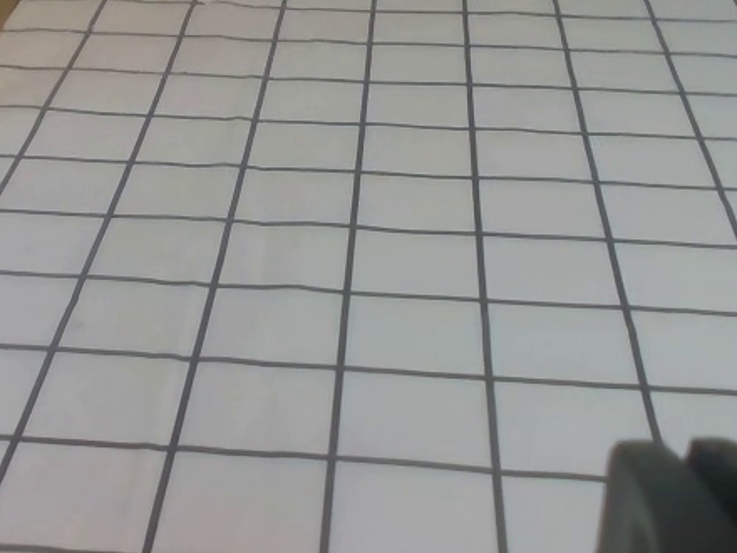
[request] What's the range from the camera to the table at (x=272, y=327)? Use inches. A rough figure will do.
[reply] 13 inches
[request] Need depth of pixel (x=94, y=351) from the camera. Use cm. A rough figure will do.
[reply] 33 centimetres
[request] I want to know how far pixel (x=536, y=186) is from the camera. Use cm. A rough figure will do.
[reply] 41 centimetres
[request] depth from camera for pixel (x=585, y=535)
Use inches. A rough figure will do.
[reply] 11 inches
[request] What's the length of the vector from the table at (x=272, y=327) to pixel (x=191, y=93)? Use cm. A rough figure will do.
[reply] 17 centimetres
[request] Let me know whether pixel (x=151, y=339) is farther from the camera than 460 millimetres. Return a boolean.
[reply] false
